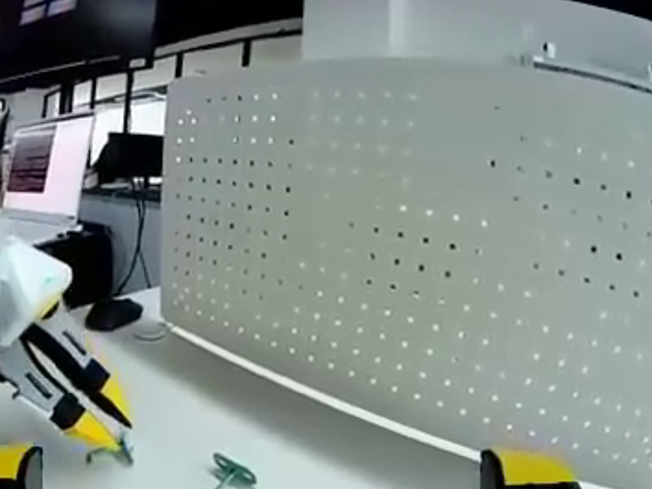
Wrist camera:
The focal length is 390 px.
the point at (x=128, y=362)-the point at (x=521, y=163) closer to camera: The point at (x=521, y=163)
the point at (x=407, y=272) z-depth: 36.2 centimeters
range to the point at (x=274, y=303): 44.2 centimeters
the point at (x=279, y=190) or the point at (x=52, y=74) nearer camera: The point at (x=279, y=190)
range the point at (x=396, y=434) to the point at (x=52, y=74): 82.2 centimeters
